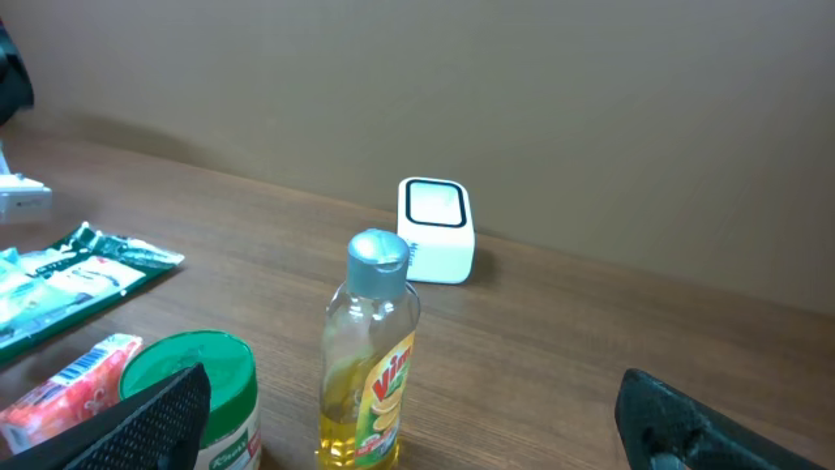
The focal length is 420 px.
- end effector to the bottle at pixel x=375, y=304 axial: 4 inches
- TCP advance needed to reach the small barcode at pixel x=85, y=363: 5 inches
- the small barcode at pixel x=85, y=363 side relative to gripper (left/right): left
